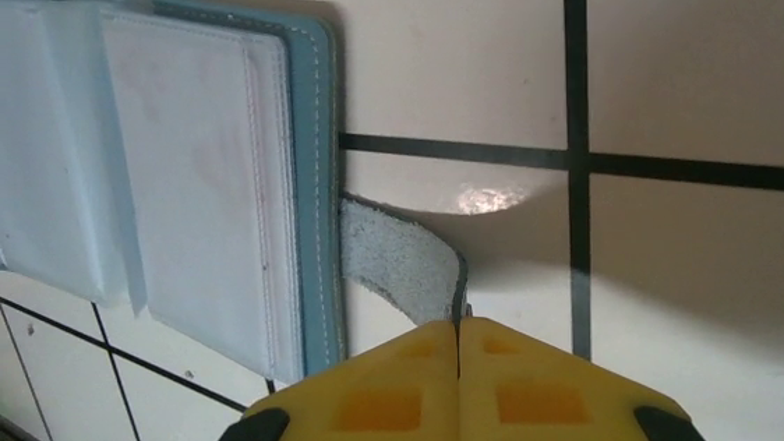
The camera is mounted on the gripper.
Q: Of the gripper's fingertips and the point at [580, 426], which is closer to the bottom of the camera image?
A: the point at [580, 426]
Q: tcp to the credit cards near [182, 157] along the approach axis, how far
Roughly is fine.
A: 0.05 metres
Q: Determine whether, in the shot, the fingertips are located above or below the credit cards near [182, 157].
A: below
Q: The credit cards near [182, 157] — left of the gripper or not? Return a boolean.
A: true
